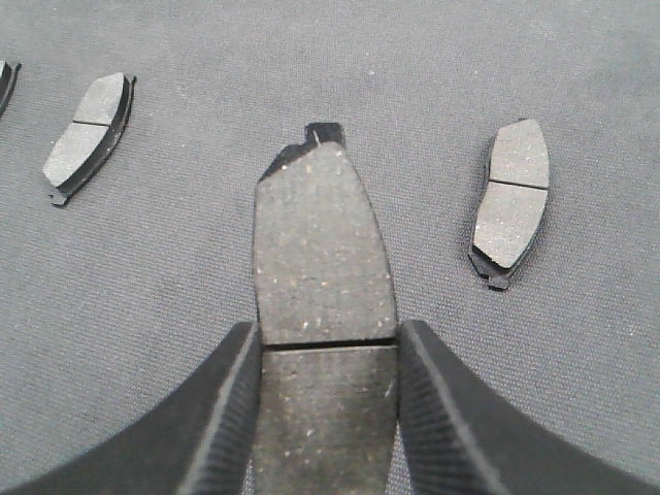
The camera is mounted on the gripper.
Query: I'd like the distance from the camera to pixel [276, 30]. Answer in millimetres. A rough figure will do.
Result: 403 mm
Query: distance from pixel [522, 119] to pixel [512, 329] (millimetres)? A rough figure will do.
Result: 133 mm
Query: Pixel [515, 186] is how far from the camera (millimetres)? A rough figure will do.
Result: 293 mm
